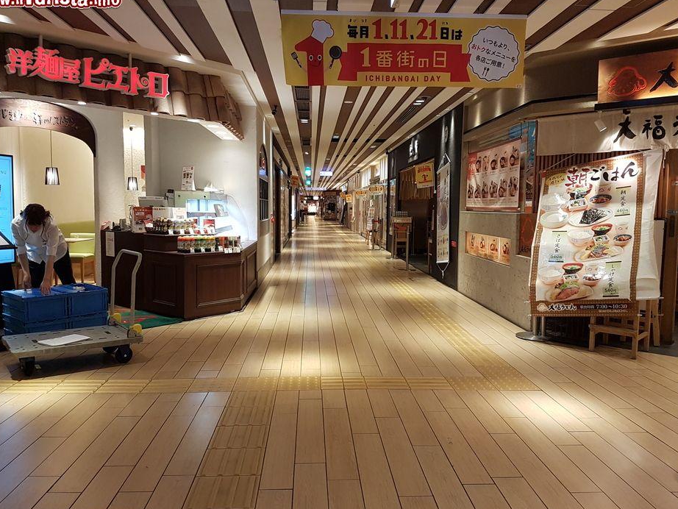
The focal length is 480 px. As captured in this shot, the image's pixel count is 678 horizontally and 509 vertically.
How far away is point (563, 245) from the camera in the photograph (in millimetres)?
5269

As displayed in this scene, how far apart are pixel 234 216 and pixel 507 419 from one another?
632cm

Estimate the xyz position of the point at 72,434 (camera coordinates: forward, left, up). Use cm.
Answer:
(324, 180, -122)

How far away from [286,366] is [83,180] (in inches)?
317

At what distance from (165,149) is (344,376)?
622 centimetres

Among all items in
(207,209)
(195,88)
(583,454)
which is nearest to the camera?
(583,454)

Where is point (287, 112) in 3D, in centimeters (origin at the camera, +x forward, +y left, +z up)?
(941, 101, 282)

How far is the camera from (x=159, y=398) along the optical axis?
3858mm

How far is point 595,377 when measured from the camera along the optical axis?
176 inches

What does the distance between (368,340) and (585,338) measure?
8.55ft

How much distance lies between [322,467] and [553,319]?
4027 mm

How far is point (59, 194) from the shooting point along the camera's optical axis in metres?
10.0

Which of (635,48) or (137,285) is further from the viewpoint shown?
(137,285)

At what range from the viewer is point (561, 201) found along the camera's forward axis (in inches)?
208

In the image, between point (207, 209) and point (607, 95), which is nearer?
point (607, 95)

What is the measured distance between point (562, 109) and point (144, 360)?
5.34 meters

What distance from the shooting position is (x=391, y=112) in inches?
364

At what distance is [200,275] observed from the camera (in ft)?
21.3

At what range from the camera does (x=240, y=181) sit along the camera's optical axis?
8.60m

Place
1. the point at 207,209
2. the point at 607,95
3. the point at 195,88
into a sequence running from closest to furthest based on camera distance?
1. the point at 607,95
2. the point at 195,88
3. the point at 207,209

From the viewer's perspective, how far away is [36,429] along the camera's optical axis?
10.8 feet

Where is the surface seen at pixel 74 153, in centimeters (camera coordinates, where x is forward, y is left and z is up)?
(1014, 564, 216)

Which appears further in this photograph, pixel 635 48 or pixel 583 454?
pixel 635 48
